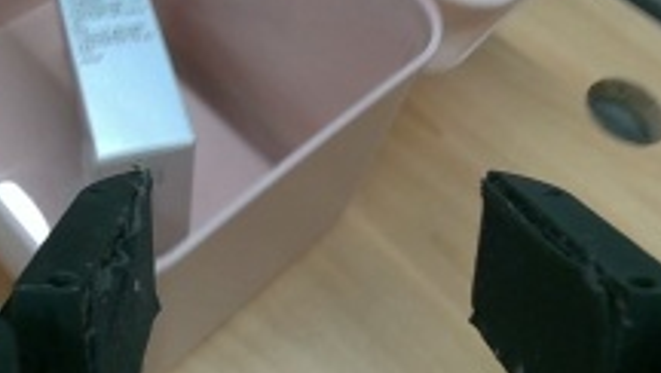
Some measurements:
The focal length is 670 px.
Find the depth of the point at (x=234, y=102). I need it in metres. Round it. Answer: about 0.34 m
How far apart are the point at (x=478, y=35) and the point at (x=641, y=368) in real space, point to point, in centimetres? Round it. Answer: about 23 cm
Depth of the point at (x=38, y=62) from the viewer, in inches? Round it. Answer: about 13 in
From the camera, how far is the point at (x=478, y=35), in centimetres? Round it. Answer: about 29 cm
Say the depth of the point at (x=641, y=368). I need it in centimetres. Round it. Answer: about 7 cm
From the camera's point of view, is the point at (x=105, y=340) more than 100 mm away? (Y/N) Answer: N
